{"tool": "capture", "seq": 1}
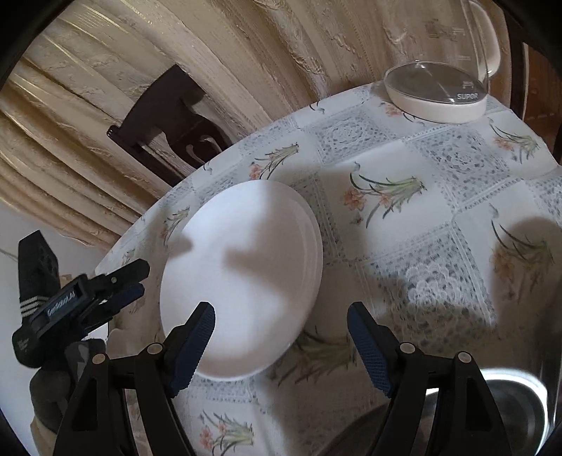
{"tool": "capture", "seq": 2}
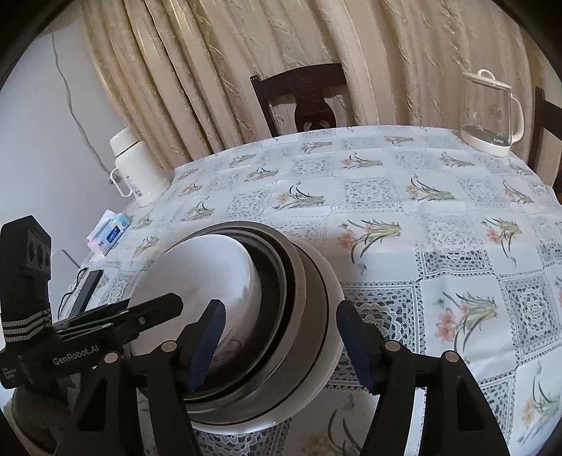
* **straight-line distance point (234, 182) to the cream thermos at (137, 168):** 321 mm
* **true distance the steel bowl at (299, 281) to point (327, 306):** 29 mm
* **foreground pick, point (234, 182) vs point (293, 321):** Point (293, 321)
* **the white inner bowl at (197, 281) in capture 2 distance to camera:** 158 mm
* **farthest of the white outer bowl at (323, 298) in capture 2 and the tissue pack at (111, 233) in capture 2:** The tissue pack
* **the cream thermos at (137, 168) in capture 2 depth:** 484 mm
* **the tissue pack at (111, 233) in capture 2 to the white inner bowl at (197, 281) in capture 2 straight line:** 485 mm
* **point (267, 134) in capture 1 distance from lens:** 298 mm
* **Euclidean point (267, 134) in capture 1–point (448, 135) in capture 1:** 250 mm
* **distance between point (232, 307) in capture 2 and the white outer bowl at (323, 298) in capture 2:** 60 mm
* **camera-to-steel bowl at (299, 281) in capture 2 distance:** 131 mm
